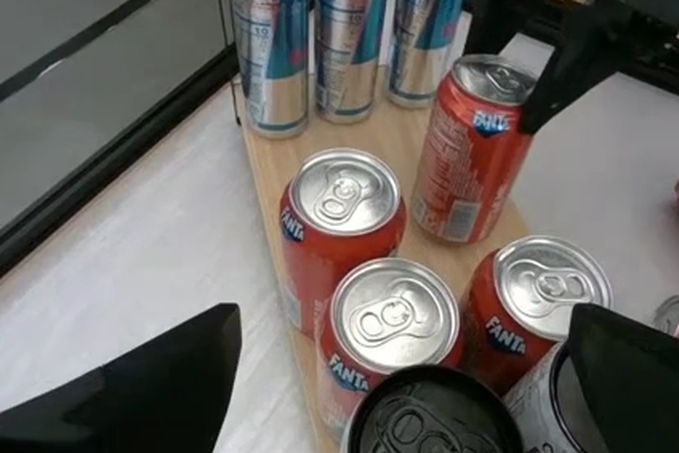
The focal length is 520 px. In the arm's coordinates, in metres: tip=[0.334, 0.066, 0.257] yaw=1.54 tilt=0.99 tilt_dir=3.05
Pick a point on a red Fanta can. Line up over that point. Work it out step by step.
Red Fanta can: at (388, 317)
Spot straight below the gripper: (367, 417)
Offset right in the picture ≈ 0.012 m
Offset up in the picture ≈ 0.051 m
Picture right, in the arm's axes = (cos(yaw), sin(yaw)) = (cos(1.54), sin(1.54)) = (0.031, 1.000)
Picture up, in the arm's axes = (-sin(yaw), cos(yaw)) = (-1.000, 0.031)
Move = offset right × picture right + offset up × picture up = 0.012 × (0.031, 1.000) + 0.051 × (-1.000, 0.031) = (-0.051, 0.014) m
Target = tip + move = (0.334, 0.066) + (-0.051, 0.014) = (0.283, 0.080) m
Distance to move = √((-0.051)² + 0.014²) = 0.053 m
Lined up to begin with (within 0.02 m)? 0.053 ≥ 0.02, so no
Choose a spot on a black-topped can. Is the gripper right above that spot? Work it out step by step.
Black-topped can: at (429, 440)
Spot straight below the gripper: (367, 417)
Offset right in the picture ≈ 0.018 m
Offset up in the picture ≈ -0.007 m
Picture right, in the arm's axes = (cos(yaw), sin(yaw)) = (cos(1.54), sin(1.54)) = (0.031, 1.000)
Picture up, in the arm's axes = (-sin(yaw), cos(yaw)) = (-1.000, 0.031)
Move = offset right × picture right + offset up × picture up = 0.018 × (0.031, 1.000) + (-0.007) × (-1.000, 0.031) = (0.008, 0.018) m
Target = tip + move = (0.334, 0.066) + (0.008, 0.018) = (0.342, 0.084) m
Distance to move = √(0.008² + 0.018²) = 0.01970 m
Lined up (within 0.02 m)? 0.01970 < 0.02, so yes
